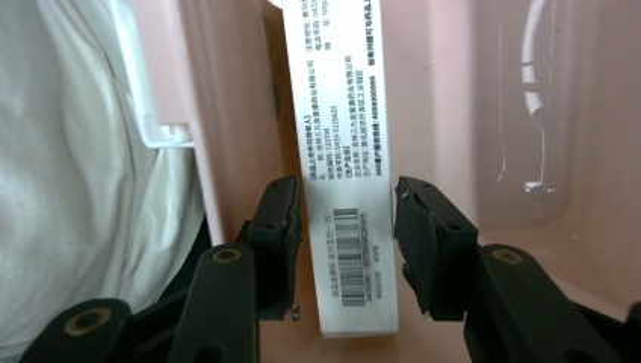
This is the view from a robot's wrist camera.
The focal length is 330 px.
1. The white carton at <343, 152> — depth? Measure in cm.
10.3 centimetres
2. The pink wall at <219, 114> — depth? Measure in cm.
8.5 centimetres
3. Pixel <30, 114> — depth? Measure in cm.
18.0 centimetres
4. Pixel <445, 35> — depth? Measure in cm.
17.7 centimetres
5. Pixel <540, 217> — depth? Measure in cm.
19.4 centimetres
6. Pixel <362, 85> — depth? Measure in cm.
9.8 centimetres
